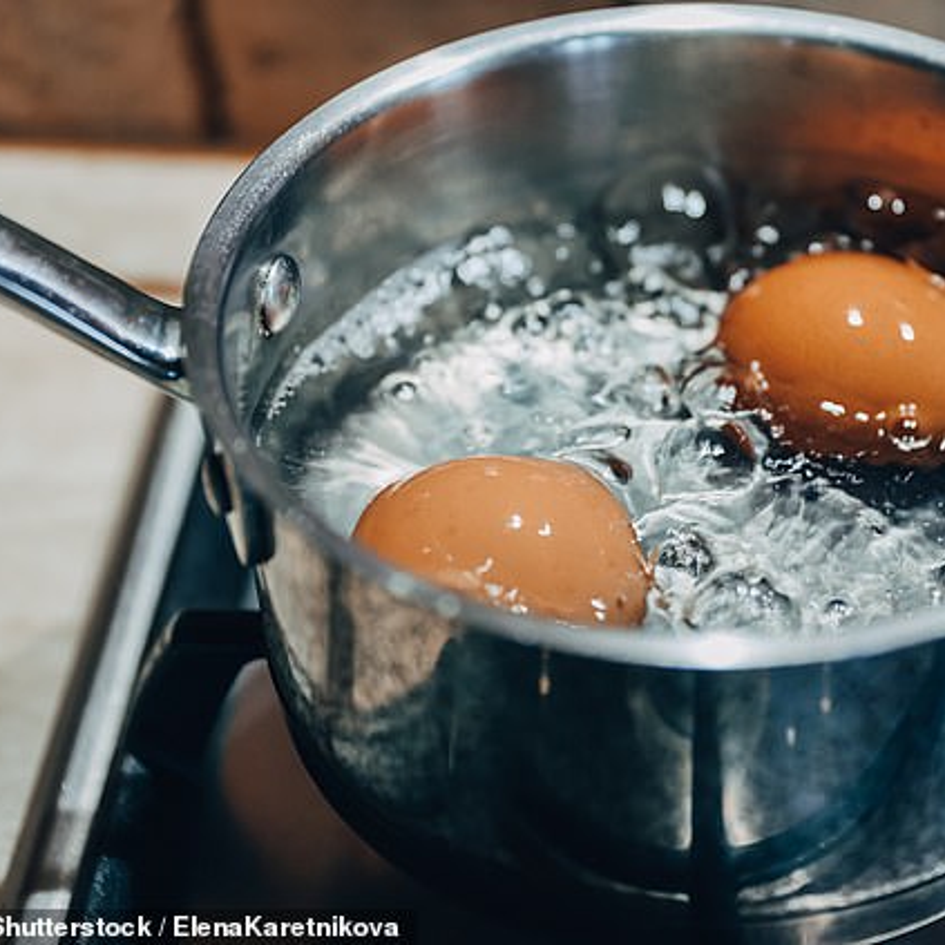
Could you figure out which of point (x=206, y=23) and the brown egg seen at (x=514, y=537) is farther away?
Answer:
point (x=206, y=23)
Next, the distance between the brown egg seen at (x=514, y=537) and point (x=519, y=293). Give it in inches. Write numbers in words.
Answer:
four inches
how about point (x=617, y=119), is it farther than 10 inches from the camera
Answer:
yep
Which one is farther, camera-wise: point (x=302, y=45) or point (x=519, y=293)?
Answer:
point (x=302, y=45)
